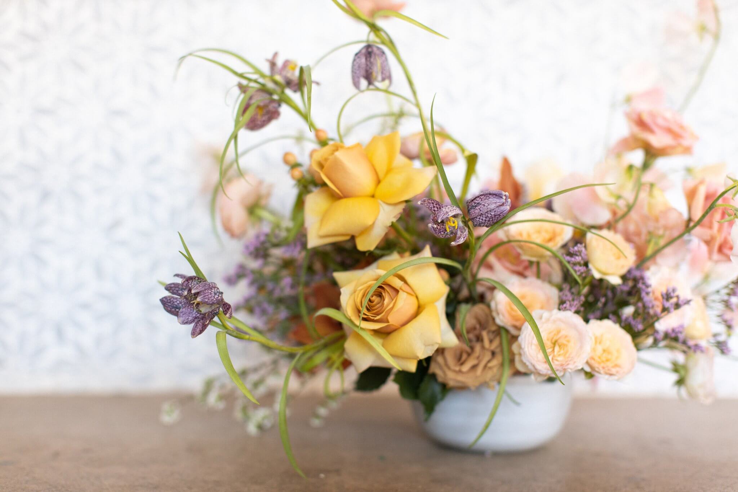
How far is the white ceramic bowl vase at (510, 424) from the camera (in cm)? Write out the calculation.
Edges: (419, 423), (572, 388)
Actual size ~ 18.5 cm
Size in pixels = sqrt((572 - 419)**2 + (423 - 388)**2) = 157 px
Focal length ~ 520 px
Distance = focal length * actual size / size in pixels = 520 * 18.5 / 157 = 61.3 cm
